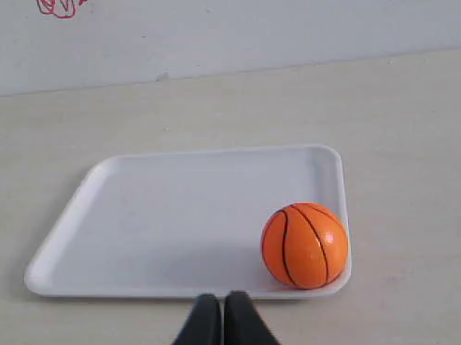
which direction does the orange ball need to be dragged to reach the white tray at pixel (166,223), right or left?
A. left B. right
A.
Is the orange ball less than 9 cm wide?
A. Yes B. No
A.
